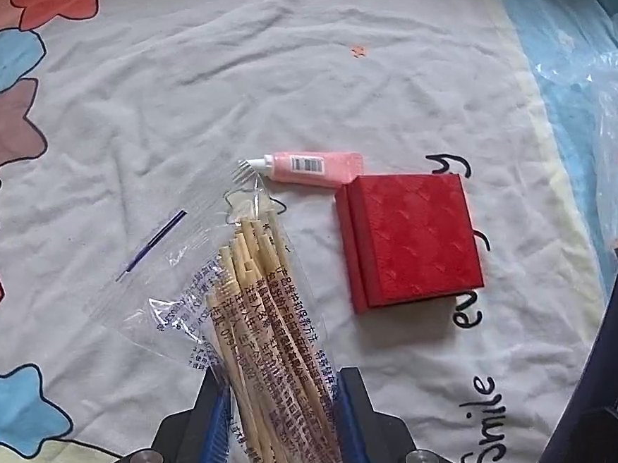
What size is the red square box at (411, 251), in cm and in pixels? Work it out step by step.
True span ≈ 6.8 cm
Opposite edges: (397, 174), (420, 300)
Span in pixels = sqrt((420 - 397)^2 + (300 - 174)^2) = 128 px
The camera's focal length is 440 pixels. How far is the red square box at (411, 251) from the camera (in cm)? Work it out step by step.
Depth = focal length * true span / span in pixels = 440 * 6.8 / 128 = 23.4 cm
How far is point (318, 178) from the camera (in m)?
0.246
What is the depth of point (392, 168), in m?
0.264
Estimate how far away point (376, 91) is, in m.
0.275
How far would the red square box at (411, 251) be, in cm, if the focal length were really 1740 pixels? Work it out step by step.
Depth = focal length * true span / span in pixels = 1740 * 6.8 / 128 = 92.4 cm
